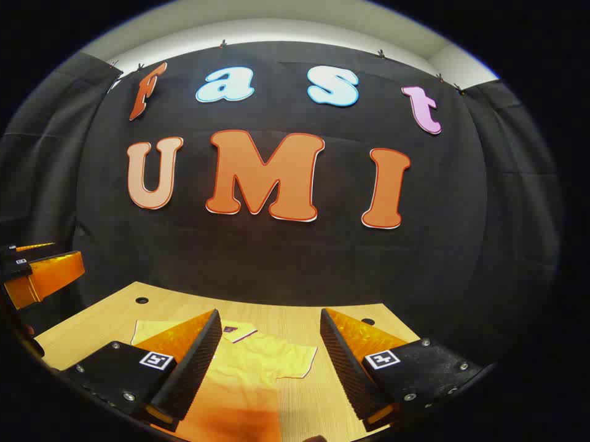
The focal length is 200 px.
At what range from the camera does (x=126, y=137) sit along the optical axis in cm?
50.9

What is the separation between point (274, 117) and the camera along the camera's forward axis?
55.5cm

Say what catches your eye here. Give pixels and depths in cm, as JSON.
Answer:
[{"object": "shirt", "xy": [267, 362], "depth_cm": 33.4}, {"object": "black cloth wall", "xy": [273, 258], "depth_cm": 63.2}]

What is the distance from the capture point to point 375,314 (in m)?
0.608

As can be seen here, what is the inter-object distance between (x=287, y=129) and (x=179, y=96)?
1.519 feet

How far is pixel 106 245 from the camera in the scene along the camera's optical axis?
512 mm

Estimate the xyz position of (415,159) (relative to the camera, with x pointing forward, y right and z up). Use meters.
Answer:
(0.602, 0.458, 0.255)

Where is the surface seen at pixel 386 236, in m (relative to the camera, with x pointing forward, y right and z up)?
(0.640, 0.323, -0.059)

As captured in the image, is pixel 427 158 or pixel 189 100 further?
pixel 427 158

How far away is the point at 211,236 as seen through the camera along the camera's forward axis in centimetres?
60.5

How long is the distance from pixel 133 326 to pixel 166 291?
0.286 meters

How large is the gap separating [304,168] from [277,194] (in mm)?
124

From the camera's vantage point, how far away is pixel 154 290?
1.975 ft

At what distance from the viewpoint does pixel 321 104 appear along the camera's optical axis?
561 mm

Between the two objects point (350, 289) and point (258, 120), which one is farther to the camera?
point (350, 289)

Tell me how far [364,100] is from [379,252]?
62.7 centimetres

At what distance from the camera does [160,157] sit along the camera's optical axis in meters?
0.543
